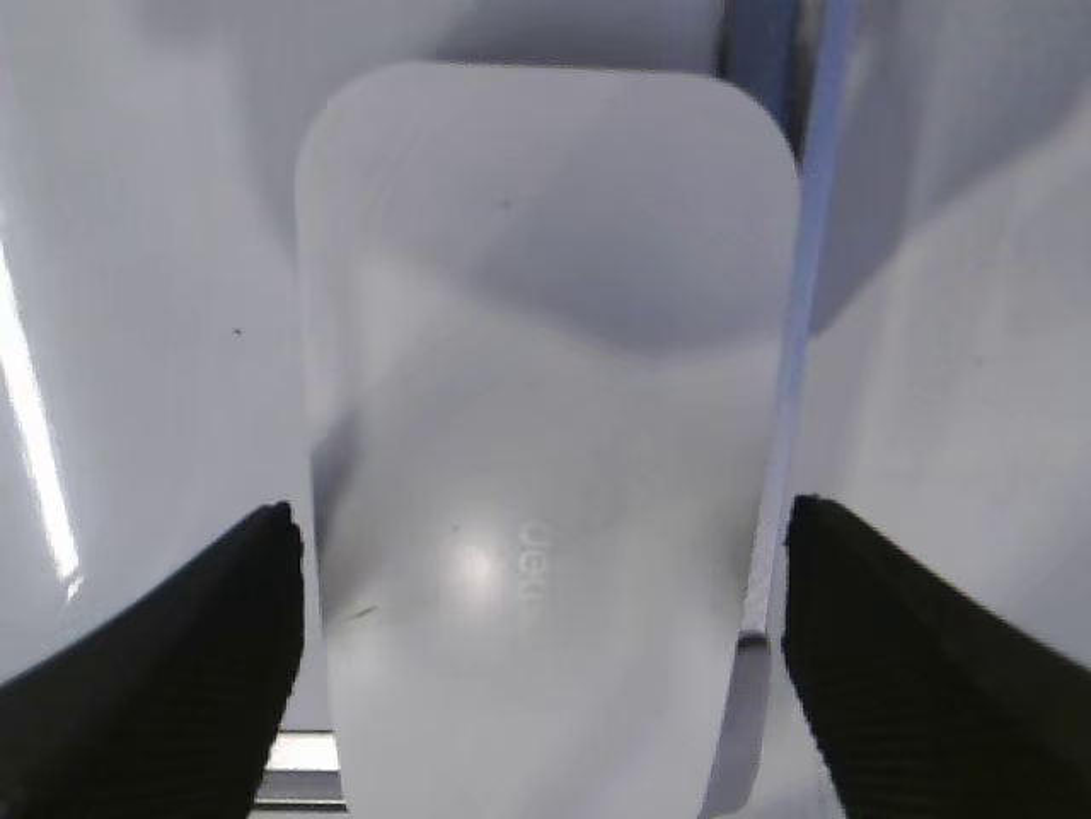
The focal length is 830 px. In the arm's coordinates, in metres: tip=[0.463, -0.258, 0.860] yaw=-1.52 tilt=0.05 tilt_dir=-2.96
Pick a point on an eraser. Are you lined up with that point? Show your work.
Eraser: at (546, 427)
Spot straight below the gripper: (541, 553)
Offset right in the image ≈ 0.001 m
Offset up in the image ≈ 0.022 m
Image right, in the arm's axes = (cos(yaw), sin(yaw)) = (cos(-1.52), sin(-1.52)) = (0.051, -0.999)
Image up, in the arm's axes = (-sin(yaw), cos(yaw)) = (0.999, 0.051)
Move = offset right · image right + offset up · image up = 0.001 · (0.051, -0.999) + 0.022 · (0.999, 0.051) = (0.022, 0.000) m
Target = tip + move = (0.463, -0.258) + (0.022, 0.000) = (0.485, -0.258) m
Length of the move = √(0.022² + 0.000²) = 0.022 m
Lined up (within 0.02 m)? 0.022 ≥ 0.02, so no
